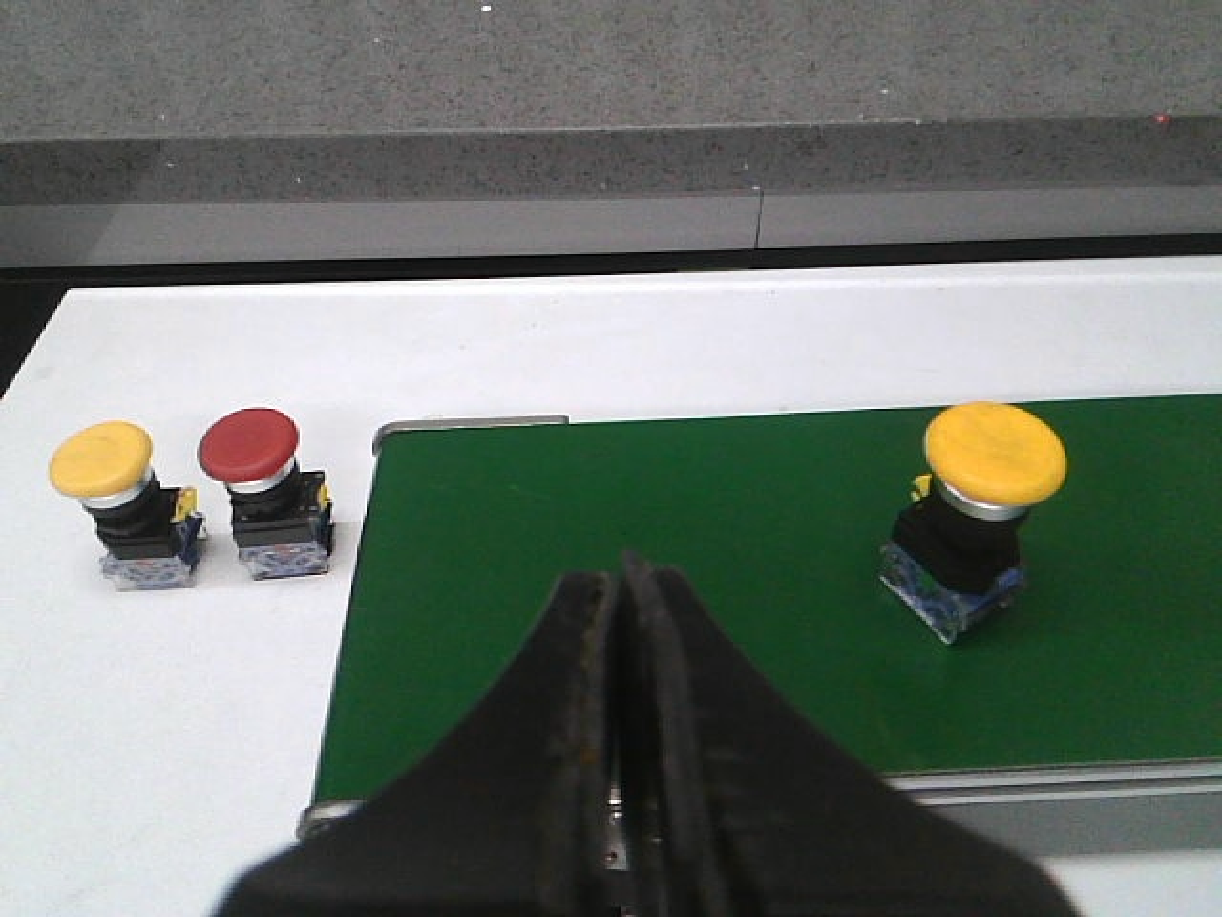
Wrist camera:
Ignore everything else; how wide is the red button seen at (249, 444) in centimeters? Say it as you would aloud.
four centimetres
